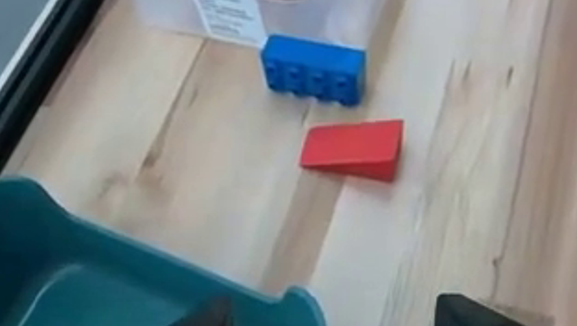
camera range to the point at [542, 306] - 31.8 cm.
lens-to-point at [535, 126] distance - 37.7 cm.
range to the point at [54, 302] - 34.4 cm.
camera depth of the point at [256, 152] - 39.1 cm.
